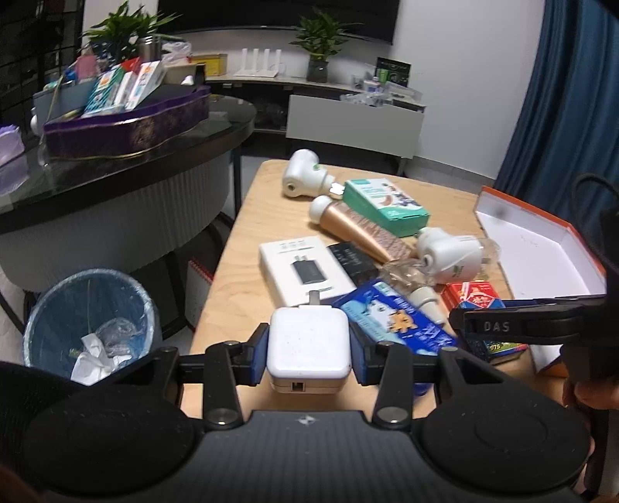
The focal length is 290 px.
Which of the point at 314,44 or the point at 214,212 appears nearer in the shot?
the point at 214,212

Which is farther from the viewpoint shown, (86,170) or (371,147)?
(371,147)

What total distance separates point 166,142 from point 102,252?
194mm

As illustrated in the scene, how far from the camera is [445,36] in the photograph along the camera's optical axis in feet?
3.65

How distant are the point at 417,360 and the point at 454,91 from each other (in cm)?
184.6

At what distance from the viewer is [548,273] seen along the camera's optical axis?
0.32m

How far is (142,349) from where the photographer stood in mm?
302

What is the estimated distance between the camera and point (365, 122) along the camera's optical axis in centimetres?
114.8

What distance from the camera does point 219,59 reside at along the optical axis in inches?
47.31

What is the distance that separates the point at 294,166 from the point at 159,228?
25.1 centimetres

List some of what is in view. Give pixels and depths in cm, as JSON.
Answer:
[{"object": "lined bin", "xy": [89, 309], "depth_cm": 36.8}, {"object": "white plug charger", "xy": [309, 344], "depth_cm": 12.8}, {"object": "wooden table", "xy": [247, 232], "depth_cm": 30.6}, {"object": "white charger box", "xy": [301, 271], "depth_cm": 22.8}]

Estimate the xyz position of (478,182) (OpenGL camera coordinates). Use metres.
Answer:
(1.182, 0.574, -1.706)

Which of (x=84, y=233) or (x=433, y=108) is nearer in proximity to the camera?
(x=84, y=233)

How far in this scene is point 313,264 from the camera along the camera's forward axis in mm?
236

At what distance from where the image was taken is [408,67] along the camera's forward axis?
48.45 inches

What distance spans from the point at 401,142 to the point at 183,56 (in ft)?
4.02

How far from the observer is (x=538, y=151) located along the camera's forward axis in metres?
1.14

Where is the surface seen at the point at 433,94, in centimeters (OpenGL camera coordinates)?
(74.7, 101.7, -139.1)
